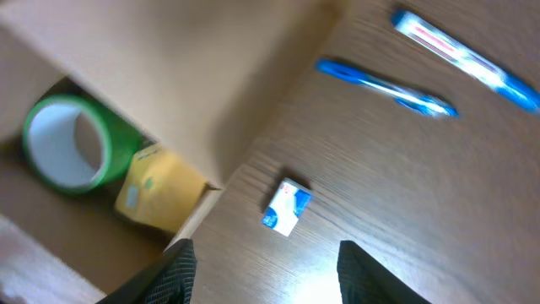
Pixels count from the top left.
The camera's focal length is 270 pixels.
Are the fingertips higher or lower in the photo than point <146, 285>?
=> In the photo, the fingertips appear higher than point <146, 285>.
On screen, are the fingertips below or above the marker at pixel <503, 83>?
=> In the picture, the fingertips are below the marker at pixel <503, 83>.
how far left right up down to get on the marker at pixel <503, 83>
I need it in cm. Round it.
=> Just 19 cm to the right and 3 cm up.
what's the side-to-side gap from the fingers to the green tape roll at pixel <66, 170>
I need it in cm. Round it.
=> 21 cm to the left, more or less.
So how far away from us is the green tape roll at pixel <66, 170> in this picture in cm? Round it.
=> That's 28 cm.
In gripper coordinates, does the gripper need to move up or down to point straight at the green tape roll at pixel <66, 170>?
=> For pointing at the green tape roll at pixel <66, 170>, the required vertical shift in the tool frame is down.
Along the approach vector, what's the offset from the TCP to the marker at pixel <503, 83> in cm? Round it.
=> That'd be 16 cm.
